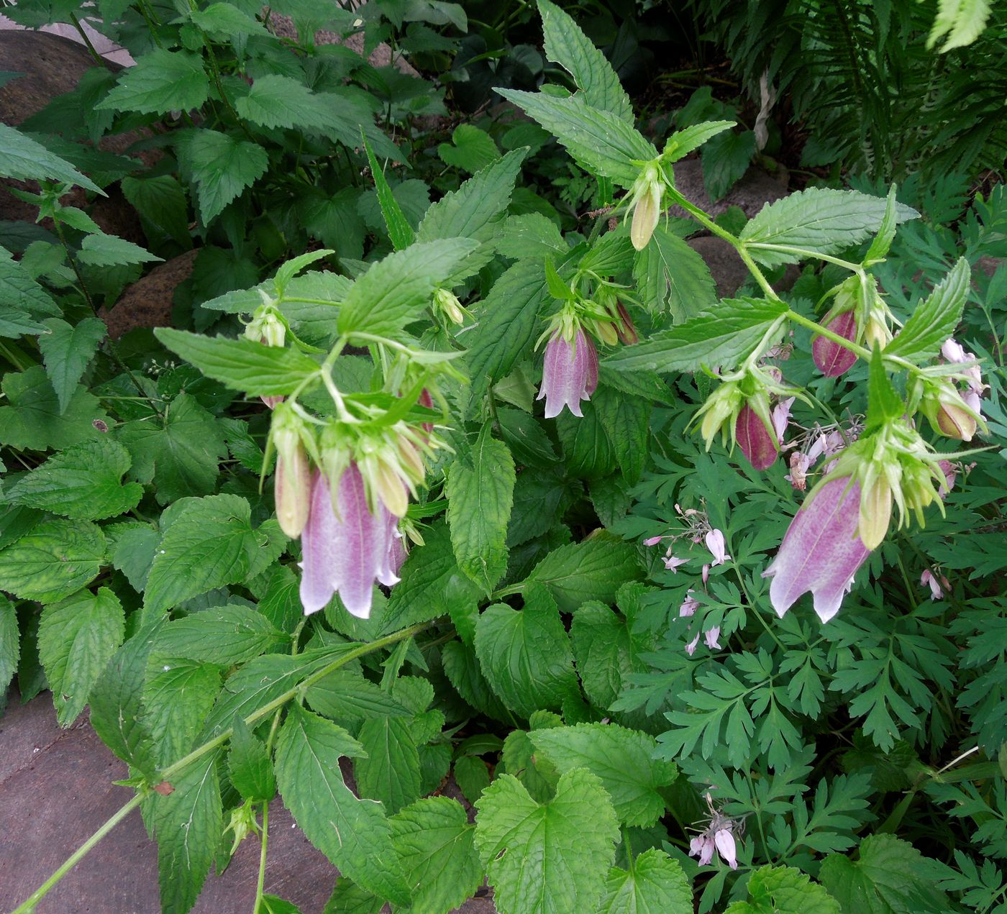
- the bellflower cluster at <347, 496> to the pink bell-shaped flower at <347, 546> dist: 0.017 m.
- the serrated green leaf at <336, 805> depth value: 0.469 m.
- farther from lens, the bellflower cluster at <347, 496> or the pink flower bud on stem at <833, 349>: The pink flower bud on stem.
